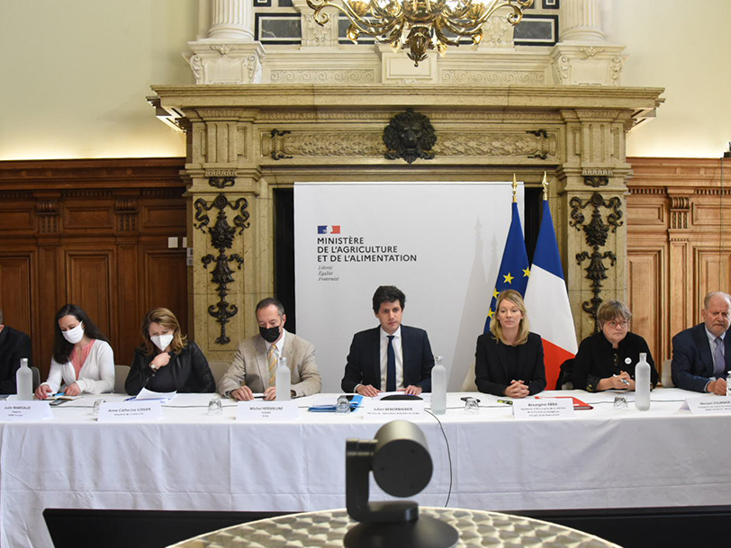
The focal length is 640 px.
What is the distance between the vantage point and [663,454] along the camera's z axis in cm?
274

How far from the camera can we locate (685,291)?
5.99m

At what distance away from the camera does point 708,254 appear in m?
5.97

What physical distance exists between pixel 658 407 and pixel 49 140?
589cm

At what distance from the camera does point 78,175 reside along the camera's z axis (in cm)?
617

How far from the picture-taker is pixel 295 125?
211 inches

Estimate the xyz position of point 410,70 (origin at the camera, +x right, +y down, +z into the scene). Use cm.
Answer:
(41, -183, 576)

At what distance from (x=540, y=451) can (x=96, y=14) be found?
19.1ft

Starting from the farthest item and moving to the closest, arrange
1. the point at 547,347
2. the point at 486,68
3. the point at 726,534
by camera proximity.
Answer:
the point at 486,68, the point at 547,347, the point at 726,534

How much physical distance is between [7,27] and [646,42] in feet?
20.1

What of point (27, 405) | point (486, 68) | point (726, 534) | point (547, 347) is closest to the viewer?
point (726, 534)

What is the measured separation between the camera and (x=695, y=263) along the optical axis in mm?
5971

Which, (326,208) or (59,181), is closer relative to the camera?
(326,208)

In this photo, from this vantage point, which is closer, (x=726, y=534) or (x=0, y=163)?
(x=726, y=534)

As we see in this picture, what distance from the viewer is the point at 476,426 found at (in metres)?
2.80

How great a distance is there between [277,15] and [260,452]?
4521 mm

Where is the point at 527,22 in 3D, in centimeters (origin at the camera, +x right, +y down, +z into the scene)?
(152, -236, 592)

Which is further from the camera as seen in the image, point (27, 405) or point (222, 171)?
point (222, 171)

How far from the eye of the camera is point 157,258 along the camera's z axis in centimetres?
622

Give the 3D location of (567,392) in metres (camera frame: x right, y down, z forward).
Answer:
(1.13, 0.67, 3.51)

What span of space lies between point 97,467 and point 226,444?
0.57 meters

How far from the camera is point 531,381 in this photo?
11.6ft

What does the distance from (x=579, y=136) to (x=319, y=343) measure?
2761 mm
